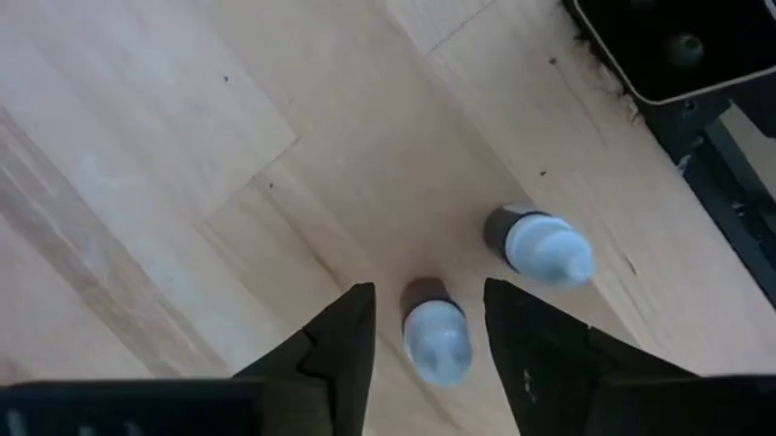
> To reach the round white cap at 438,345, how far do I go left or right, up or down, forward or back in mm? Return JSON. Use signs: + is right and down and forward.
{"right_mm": 2, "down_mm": 12, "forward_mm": -9}
